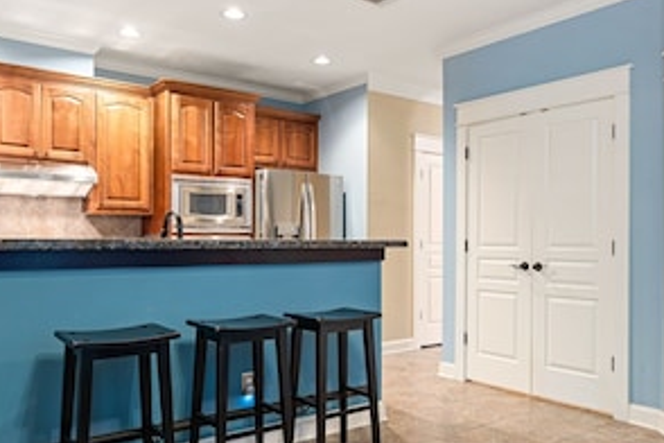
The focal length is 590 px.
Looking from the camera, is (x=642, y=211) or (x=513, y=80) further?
(x=513, y=80)

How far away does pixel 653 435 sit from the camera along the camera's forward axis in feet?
10.9

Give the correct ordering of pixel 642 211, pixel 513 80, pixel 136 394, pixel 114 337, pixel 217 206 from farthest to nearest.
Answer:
pixel 217 206 → pixel 513 80 → pixel 642 211 → pixel 136 394 → pixel 114 337

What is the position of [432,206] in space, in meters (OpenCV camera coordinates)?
(1.07, -0.15, 6.27)

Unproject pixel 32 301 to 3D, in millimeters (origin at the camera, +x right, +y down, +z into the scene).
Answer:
(-1227, 332, 2464)

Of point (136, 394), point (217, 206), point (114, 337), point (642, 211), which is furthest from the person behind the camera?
point (217, 206)

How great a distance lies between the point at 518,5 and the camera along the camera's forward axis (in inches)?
157

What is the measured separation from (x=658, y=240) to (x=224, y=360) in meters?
2.59

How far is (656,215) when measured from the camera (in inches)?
135

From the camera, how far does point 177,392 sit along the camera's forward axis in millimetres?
2839

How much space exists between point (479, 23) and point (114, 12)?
260 centimetres

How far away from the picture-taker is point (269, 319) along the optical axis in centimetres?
275

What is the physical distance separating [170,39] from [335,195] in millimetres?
2052

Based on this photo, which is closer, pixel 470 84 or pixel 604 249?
pixel 604 249

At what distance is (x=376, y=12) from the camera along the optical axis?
4.19m

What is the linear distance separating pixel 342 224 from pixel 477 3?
100 inches

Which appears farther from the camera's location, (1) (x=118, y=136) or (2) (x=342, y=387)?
(1) (x=118, y=136)

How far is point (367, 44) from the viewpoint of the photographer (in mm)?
4877

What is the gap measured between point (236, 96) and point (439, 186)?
2.34m

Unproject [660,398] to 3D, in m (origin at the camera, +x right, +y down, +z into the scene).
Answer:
(1.92, 1.03, 3.38)

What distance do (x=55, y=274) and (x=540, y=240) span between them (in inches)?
120

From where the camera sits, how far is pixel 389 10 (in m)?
4.14

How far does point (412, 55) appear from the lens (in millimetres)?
5172
